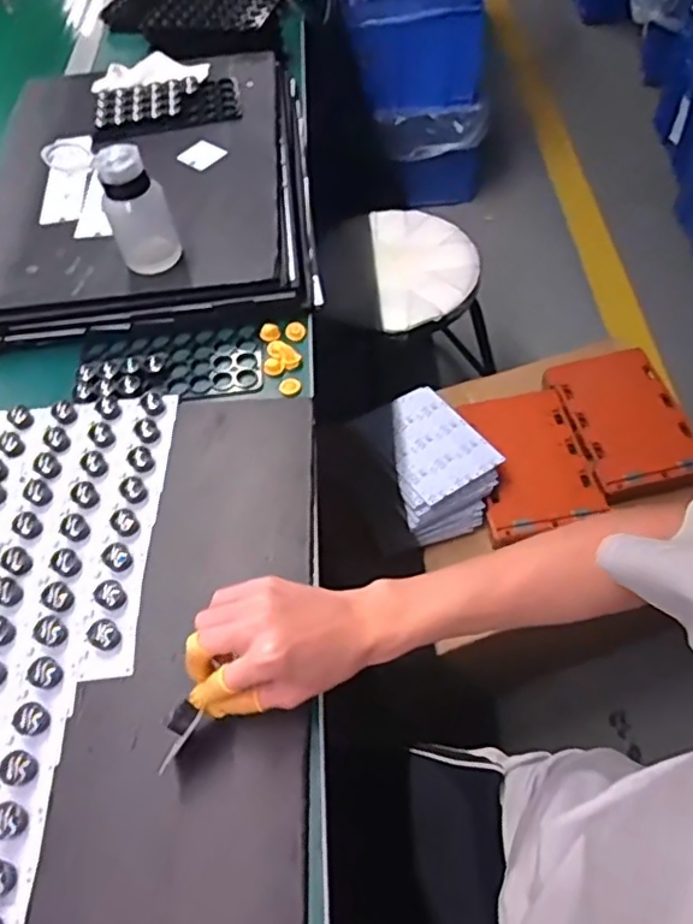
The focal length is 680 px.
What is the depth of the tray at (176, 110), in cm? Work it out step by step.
Edge pixels: (93, 118), (239, 97)
Actual size ≈ 19.8 cm
Size in pixels = √((239 - 93)² + (118 - 97)²) = 148 px
Depth = focal length · actual size / size in pixels = 680 · 19.8 / 148 = 91.0 cm
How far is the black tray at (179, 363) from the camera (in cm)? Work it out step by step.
Edge pixels: (76, 370), (262, 362)
Actual size ≈ 19.8 cm
Size in pixels = √((262 - 76)² + (370 - 362)²) = 186 px
Depth = focal length · actual size / size in pixels = 680 · 19.8 / 186 = 72.4 cm
